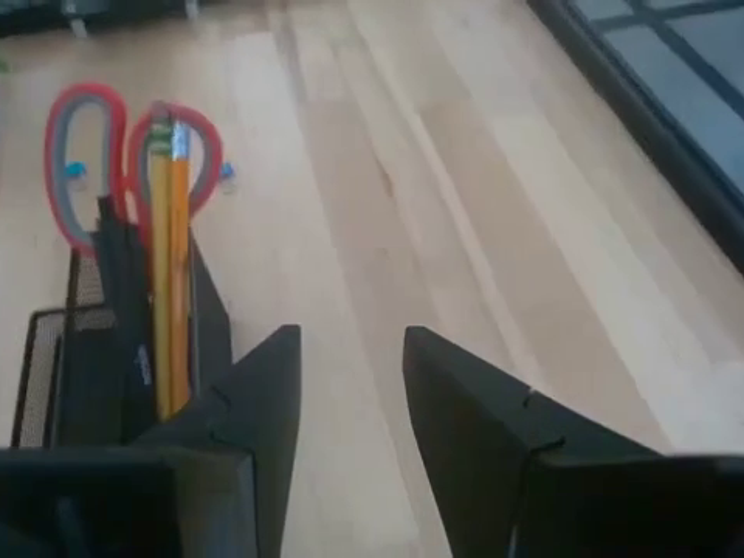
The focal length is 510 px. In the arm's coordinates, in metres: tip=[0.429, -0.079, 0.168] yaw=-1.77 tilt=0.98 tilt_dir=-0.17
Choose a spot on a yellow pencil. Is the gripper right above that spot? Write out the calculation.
Yellow pencil: at (161, 118)
Where the gripper would land: (340, 516)
Gap right in the picture ≈ -0.069 m
Gap up in the picture ≈ 0.119 m
Picture right, in the arm's axes = (cos(yaw), sin(yaw)) = (cos(-1.77), sin(-1.77)) = (-0.198, -0.980)
Picture up, in the arm's axes = (-sin(yaw), cos(yaw)) = (0.980, -0.198)
Move = gap right × picture right + gap up × picture up = -0.069 × (-0.198, -0.980) + 0.119 × (0.980, -0.198) = (0.130, 0.044) m
Goal = tip + move = (0.429, -0.079) + (0.130, 0.044) = (0.559, -0.035) m
Distance to move = √(0.130² + 0.044²) = 0.137 m
Lined up (within 0.02 m)? 0.137 ≥ 0.02, so no
